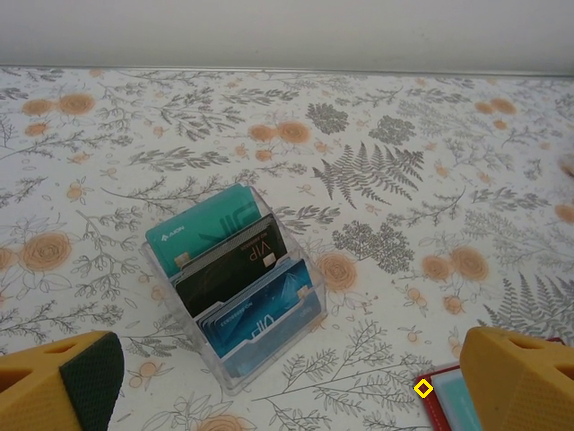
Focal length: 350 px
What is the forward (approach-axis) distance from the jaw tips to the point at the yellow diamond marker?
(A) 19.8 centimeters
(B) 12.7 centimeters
B

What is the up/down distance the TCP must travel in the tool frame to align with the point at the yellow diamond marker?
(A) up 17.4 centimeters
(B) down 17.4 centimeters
B

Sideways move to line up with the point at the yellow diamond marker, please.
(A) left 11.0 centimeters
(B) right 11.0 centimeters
B

